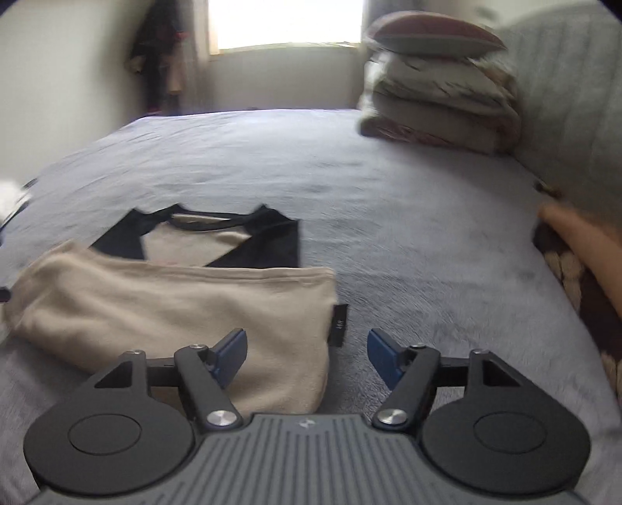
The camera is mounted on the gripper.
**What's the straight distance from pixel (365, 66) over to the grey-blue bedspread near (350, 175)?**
205.2 cm

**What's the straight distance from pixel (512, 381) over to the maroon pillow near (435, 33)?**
88.8 cm

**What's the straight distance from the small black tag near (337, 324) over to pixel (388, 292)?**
8.3 cm

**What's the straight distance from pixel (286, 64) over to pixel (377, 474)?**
277.7 cm

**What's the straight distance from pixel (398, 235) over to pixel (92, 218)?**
52.4 cm

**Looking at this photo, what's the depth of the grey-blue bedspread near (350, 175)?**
54.2 cm

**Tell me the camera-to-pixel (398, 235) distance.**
36.1 cm

